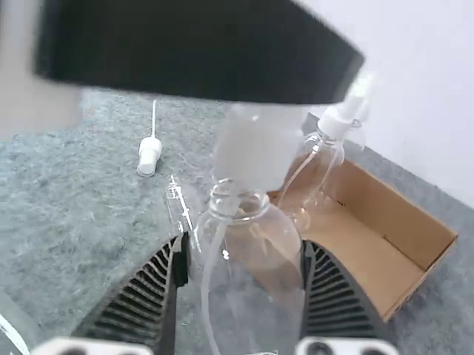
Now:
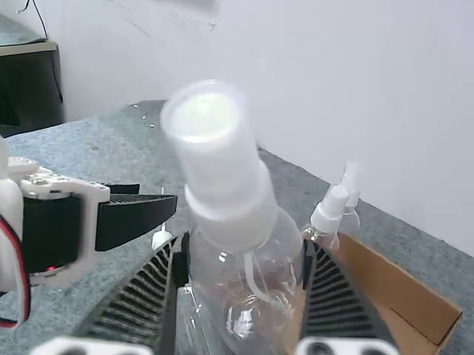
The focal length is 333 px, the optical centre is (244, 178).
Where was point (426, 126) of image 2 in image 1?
[440, 63]
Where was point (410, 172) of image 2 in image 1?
[415, 113]
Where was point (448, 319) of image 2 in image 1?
[442, 243]
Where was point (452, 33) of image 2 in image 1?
out of view
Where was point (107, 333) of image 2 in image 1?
on the gripper
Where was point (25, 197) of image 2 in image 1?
out of view
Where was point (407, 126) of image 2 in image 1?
[420, 63]
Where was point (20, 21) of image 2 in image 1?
out of view
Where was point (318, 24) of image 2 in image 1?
out of view
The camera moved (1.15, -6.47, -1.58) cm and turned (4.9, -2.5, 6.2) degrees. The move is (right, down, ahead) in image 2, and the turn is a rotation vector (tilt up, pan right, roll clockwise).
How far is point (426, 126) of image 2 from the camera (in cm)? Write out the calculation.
Match in image 1: (440, 63)
Lens distortion: small
With the camera's turn undone = (440, 63) rotated by (-4.9, 2.5, -6.2) degrees = (442, 70)
Parallax in y = 70 − 126 = -56 px
Pixels from centre = 70 − 178 = -108 px
Depth = (focal length × move down − pixels from centre × move ahead) ÷ parallax = (333 × (-6.47) − (-108) × (-1.58)) ÷ (-56) = (-2154.51 − 170.64) ÷ (-56) = -2325.15 ÷ (-56) = 41.5 cm
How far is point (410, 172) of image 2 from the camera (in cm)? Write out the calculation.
Match in image 1: (415, 113)
Lens distortion: small
With the camera's turn undone = (415, 113) rotated by (-4.9, 2.5, -6.2) degrees = (424, 122)
Parallax in y = 122 − 172 = -50 px
Pixels from centre = 122 − 178 = -56 px
Depth = (focal length × move down − pixels from centre × move ahead) ÷ parallax = (333 × (-6.47) − (-56) × (-1.58)) ÷ (-50) = (-2154.51 − 88.48) ÷ (-50) = -2242.99 ÷ (-50) = 44.9 cm
